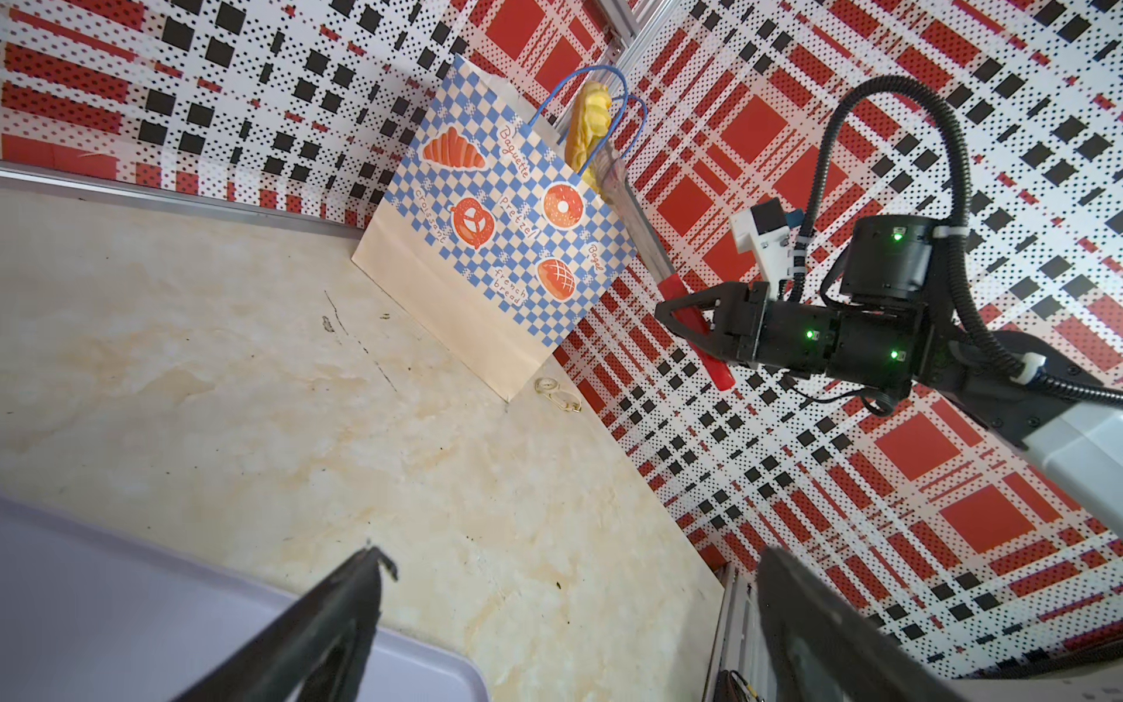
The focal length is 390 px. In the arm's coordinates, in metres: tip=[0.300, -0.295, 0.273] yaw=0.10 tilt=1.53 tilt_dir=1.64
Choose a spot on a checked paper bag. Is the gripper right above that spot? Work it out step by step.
Checked paper bag: at (498, 243)
Spot straight below the gripper: below the image
Offset right in the image ≈ -0.036 m
Offset up in the image ≈ 0.403 m
Image right, in the arm's axes = (cos(yaw), sin(yaw)) = (cos(0.10), sin(0.10)) = (0.995, 0.100)
Image up, in the arm's axes = (-sin(yaw), cos(yaw)) = (-0.100, 0.995)
Move = offset right × image right + offset up × image up = -0.036 × (0.995, 0.100) + 0.403 × (-0.100, 0.995) = (-0.076, 0.397) m
Target = tip + move = (0.300, -0.295) + (-0.076, 0.397) = (0.224, 0.102) m
Distance to move = √((-0.076)² + 0.397²) = 0.404 m
Lined up (within 0.02 m)? 0.404 ≥ 0.02, so no
